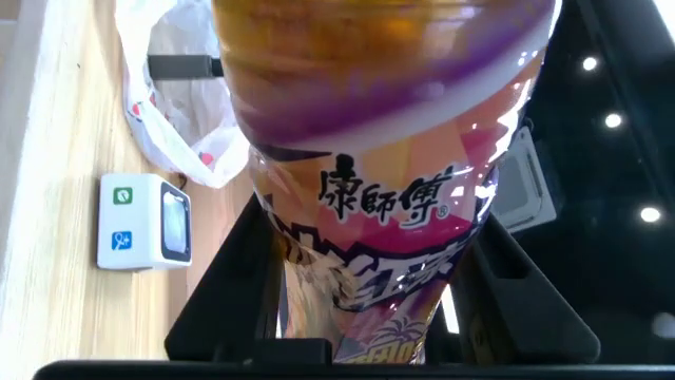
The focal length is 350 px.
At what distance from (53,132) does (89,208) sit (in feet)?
0.258

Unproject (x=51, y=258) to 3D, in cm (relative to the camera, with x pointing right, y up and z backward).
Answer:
(-22.7, -5.4, -27.6)

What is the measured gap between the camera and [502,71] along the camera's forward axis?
5.8 cm

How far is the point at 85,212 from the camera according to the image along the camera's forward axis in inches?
12.94

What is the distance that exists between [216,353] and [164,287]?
538 millimetres

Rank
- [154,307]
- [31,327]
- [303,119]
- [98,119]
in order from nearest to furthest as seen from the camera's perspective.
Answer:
[303,119]
[31,327]
[98,119]
[154,307]

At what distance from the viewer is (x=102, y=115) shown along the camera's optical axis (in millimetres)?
382

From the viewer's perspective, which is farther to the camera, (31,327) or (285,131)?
(31,327)

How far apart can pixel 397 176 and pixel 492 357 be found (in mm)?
46

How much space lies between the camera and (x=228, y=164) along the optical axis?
0.592 metres

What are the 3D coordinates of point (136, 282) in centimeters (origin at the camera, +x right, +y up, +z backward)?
(-24.7, -11.4, -43.0)

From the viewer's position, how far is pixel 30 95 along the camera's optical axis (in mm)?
273

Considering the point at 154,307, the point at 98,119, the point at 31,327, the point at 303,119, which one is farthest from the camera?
the point at 154,307

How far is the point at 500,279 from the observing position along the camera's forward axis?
8.0 centimetres

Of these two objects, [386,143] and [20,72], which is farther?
[20,72]

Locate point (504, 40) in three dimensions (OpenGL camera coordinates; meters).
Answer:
(0.027, 0.024, -0.055)

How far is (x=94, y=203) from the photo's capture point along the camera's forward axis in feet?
1.132

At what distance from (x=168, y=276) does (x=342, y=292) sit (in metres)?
0.551

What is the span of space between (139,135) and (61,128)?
0.539ft

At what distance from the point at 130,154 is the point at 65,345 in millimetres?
248

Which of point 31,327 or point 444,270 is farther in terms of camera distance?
point 31,327

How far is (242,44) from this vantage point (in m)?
0.059

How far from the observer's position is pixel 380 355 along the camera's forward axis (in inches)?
4.07
